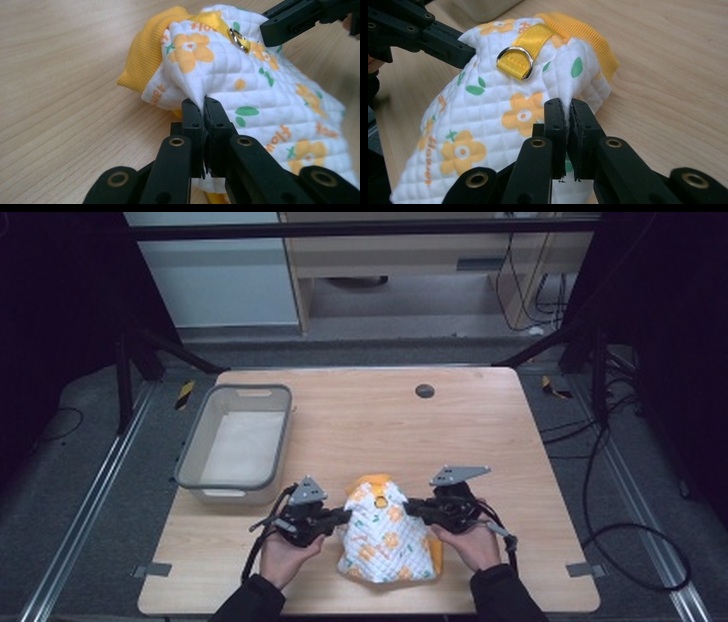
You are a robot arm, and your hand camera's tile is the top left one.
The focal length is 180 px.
Query: I want to know how far the quilted garment seen at x=255, y=85 is from the camera.
Result: 0.103 m
Query: Which one is closer up, pixel x=301, y=117 or pixel x=159, y=126?
Result: pixel x=301, y=117
Query: Pixel x=197, y=69 or pixel x=64, y=14, farther from camera?
Result: pixel x=64, y=14
Query: Need depth of pixel x=300, y=124 from the camera.
Result: 0.110 m
Query: Checking: how far is pixel x=91, y=43 from my camera right now?
Result: 0.215 m
